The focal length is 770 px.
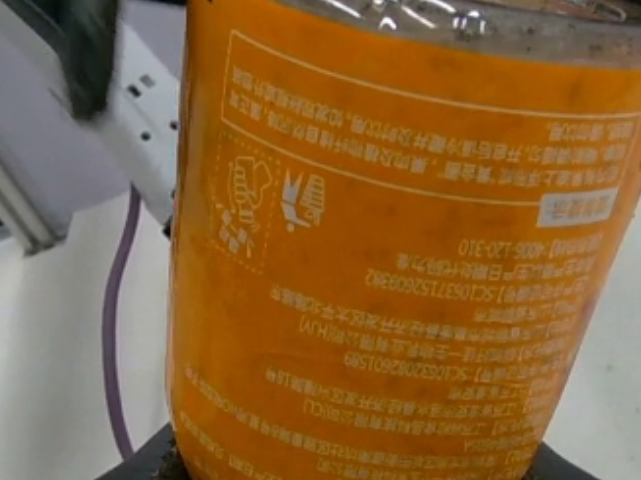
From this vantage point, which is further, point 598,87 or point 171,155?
point 171,155

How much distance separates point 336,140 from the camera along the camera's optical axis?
0.250 ft

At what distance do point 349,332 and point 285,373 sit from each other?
1.0 cm

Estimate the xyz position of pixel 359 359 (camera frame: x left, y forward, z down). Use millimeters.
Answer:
(-4, 84, 13)

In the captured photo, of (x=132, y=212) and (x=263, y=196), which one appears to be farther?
(x=132, y=212)

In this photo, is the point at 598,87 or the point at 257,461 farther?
the point at 257,461

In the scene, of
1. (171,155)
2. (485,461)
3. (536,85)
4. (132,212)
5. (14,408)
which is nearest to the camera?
(536,85)

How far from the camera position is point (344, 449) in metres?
0.089

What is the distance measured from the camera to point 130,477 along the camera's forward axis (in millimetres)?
99

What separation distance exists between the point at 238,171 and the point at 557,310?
1.54 inches

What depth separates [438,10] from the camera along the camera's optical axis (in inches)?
2.85

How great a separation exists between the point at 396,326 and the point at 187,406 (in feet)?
0.114

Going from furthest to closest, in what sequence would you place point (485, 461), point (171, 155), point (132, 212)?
1. point (132, 212)
2. point (171, 155)
3. point (485, 461)

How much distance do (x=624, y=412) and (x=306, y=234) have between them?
0.393 meters

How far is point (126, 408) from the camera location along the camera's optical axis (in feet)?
1.847

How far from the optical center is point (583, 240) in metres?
0.083

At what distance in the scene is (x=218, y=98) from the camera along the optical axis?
0.084m

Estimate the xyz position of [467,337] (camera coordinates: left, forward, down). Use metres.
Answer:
(-0.016, 0.083, 0.011)

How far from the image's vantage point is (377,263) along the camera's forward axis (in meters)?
0.080

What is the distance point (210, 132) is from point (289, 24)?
17mm

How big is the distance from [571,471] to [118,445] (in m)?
0.483

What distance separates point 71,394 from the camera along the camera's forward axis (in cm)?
59.8

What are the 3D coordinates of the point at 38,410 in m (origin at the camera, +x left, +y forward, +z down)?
(0.219, 0.598, 0.133)
